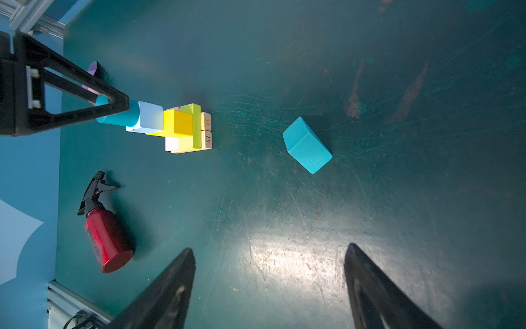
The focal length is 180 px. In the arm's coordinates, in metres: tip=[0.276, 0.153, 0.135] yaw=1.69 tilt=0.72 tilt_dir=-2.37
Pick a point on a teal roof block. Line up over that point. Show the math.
Teal roof block: pixel (307, 145)
Going straight down, the gripper lands at: (315, 208)
Offset right in the image ≈ -0.001 m
Offset up in the image ≈ 0.064 m
Image right, in the arm's axes = (cos(yaw), sin(yaw)) = (cos(1.69), sin(1.69)) = (-0.119, 0.993)
Image up, in the arm's axes = (-sin(yaw), cos(yaw)) = (-0.993, -0.119)
Move = offset right · image right + offset up · image up = -0.001 · (-0.119, 0.993) + 0.064 · (-0.993, -0.119) = (-0.063, -0.009) m
New position = tip + move = (0.276, 0.153) + (-0.063, -0.009) = (0.213, 0.144) m
Distance to move = √((-0.063)² + (-0.009)²) = 0.064 m
Lined up already (within 0.02 m)? 0.064 ≥ 0.02, so no
